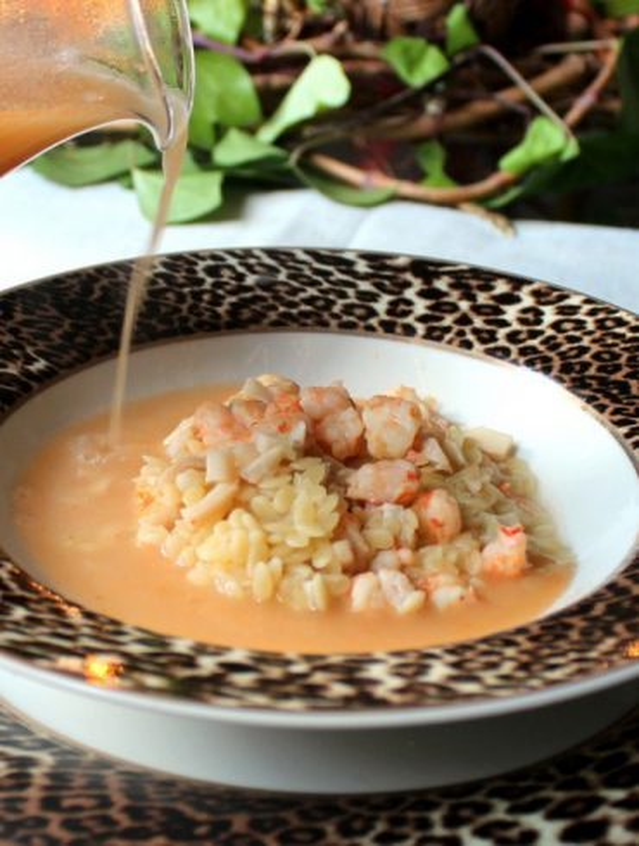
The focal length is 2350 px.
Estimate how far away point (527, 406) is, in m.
0.830
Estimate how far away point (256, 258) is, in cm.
87.6
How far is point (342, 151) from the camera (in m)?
1.086
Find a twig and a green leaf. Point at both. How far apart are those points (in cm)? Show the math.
Twig: pixel (486, 106), depth ≈ 108.0 cm
Green leaf: pixel (92, 163), depth ≈ 107.0 cm
Difference in the image plane ≈ 18.2 cm
Depth difference = 108.0 − 107.0 = 1.0 cm
Distance = √(difference in the image plane² + depth difference²) = √(18.2² + 1.0²) = 18.2 cm
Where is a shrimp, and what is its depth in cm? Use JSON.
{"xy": [384, 482], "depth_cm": 74.9}
